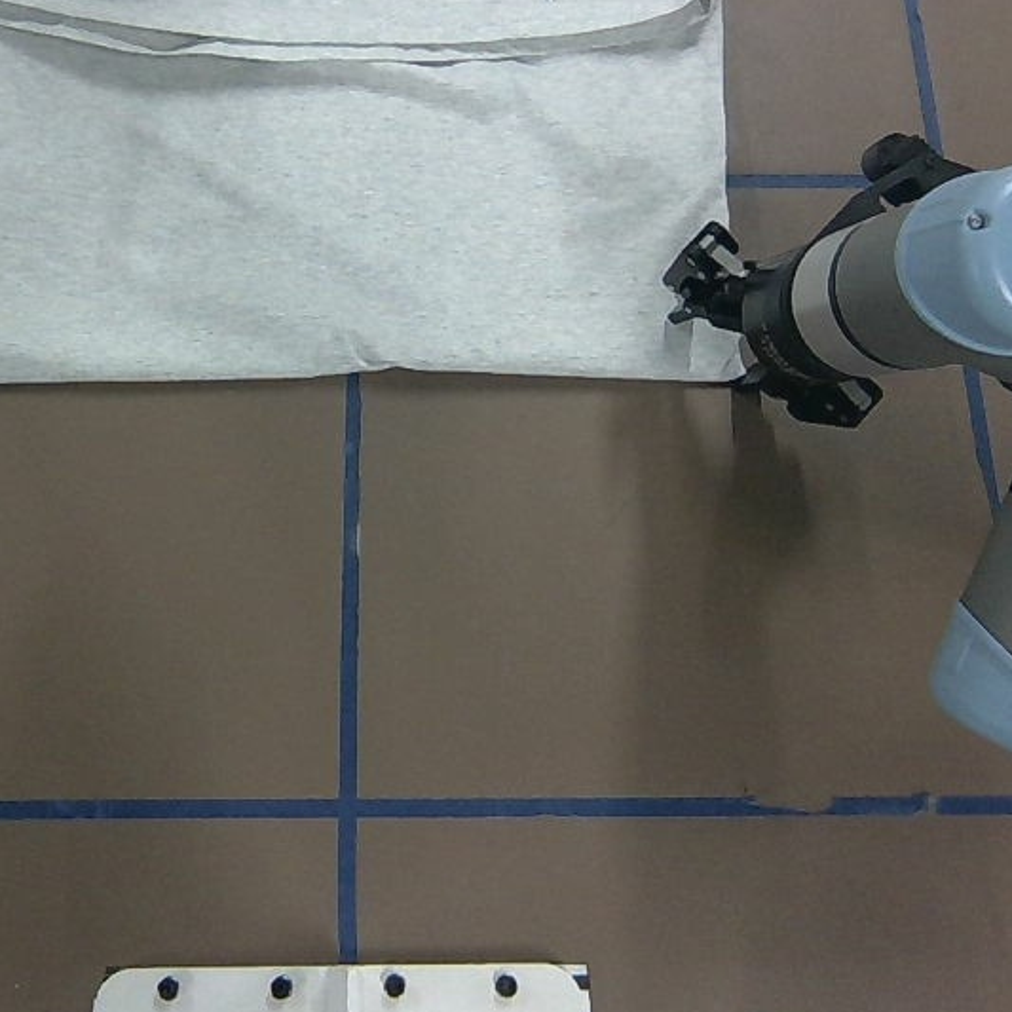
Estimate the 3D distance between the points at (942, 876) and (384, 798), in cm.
31.7
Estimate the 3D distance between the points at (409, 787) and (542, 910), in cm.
9.8
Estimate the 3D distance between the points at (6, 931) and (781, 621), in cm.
47.7
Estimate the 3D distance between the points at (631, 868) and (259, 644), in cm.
24.7
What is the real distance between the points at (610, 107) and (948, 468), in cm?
31.9
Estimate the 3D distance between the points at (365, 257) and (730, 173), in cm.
25.2
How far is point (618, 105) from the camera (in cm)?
90.4
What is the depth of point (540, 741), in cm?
76.9
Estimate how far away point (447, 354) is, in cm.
83.6
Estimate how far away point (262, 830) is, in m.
0.754
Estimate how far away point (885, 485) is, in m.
0.826
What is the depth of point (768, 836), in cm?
75.6
